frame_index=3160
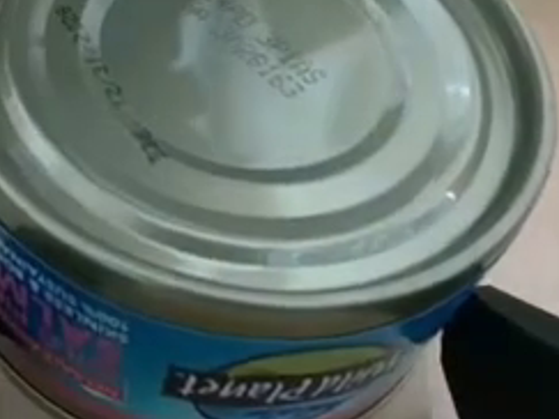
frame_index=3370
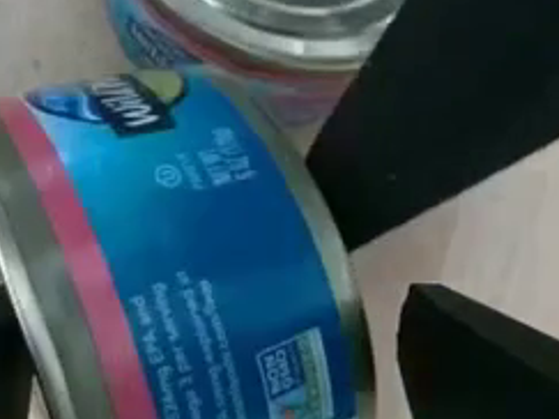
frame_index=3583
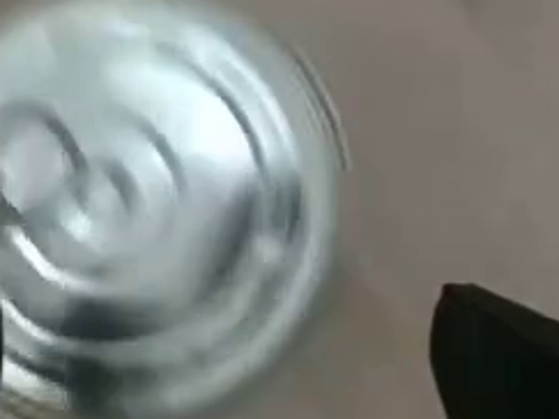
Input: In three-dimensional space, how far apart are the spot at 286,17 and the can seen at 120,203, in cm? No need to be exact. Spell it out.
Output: six centimetres
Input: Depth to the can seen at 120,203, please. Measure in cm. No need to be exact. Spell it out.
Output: seventeen centimetres
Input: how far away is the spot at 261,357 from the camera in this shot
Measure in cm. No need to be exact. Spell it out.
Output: seventeen centimetres
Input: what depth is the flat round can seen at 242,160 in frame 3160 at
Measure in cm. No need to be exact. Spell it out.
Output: eight centimetres
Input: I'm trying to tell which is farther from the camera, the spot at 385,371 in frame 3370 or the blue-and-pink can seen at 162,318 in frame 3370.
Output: the spot at 385,371 in frame 3370
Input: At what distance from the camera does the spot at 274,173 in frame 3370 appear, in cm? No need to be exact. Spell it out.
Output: ten centimetres
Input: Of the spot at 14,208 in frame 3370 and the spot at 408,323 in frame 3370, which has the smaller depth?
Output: the spot at 14,208 in frame 3370
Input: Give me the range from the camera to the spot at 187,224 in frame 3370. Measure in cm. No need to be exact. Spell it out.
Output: nine centimetres
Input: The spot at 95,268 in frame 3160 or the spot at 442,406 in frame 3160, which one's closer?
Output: the spot at 95,268 in frame 3160
